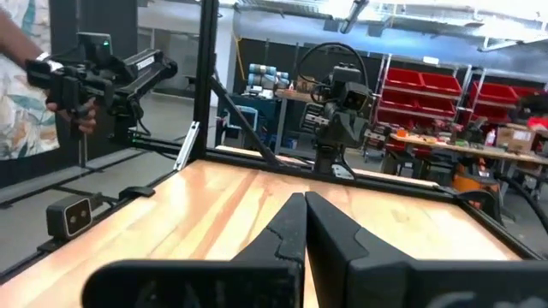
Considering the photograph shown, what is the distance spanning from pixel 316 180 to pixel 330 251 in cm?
69.7

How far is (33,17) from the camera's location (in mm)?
2055

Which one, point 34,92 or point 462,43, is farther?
point 462,43

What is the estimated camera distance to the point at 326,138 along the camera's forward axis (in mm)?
565

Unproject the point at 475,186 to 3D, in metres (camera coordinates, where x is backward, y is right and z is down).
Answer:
(-2.833, 2.062, 0.308)

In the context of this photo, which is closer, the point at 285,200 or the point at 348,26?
the point at 285,200

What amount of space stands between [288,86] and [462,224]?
2756 millimetres

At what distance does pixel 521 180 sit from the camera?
3.193 metres

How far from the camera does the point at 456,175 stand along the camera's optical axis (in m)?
2.912

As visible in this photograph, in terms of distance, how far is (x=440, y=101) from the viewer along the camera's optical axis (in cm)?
409.7

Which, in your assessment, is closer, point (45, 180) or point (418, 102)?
point (45, 180)

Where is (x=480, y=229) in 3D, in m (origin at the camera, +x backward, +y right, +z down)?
(-0.596, 0.445, 0.159)

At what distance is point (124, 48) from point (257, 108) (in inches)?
65.35

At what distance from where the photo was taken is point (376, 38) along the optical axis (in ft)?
15.419

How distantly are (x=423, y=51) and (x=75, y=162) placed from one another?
5078 millimetres

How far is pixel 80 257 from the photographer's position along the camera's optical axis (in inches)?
13.72

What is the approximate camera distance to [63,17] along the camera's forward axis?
2293 mm

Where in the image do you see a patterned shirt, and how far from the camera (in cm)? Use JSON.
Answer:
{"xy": [20, 85], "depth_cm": 201.6}
